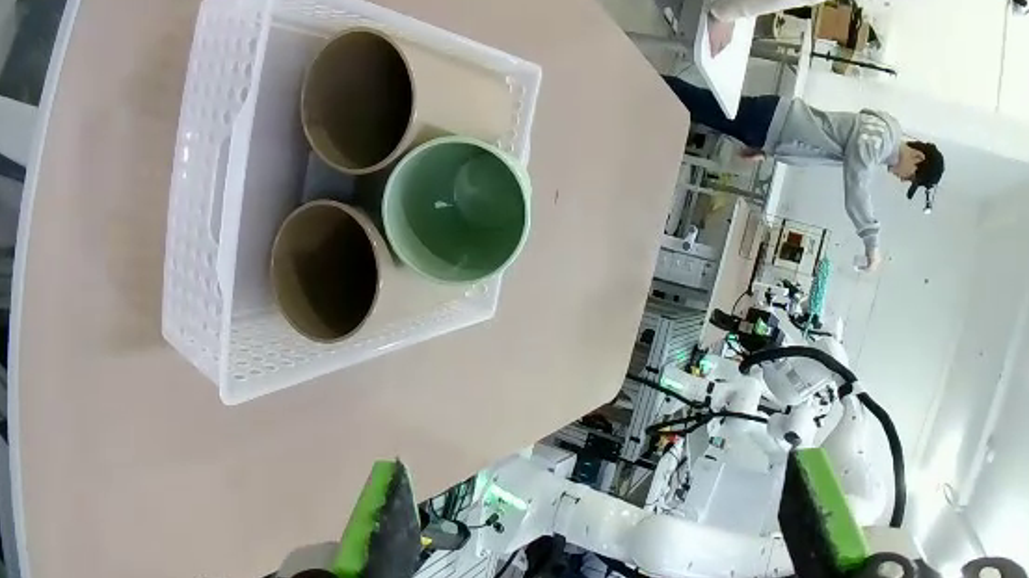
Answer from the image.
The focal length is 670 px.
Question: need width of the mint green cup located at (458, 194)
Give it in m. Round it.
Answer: 0.09m

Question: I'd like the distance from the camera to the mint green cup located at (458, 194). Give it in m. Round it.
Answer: 0.41m

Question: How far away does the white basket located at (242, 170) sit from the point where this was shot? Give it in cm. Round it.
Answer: 28cm

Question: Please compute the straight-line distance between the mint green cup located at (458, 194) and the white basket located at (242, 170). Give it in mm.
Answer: 150mm

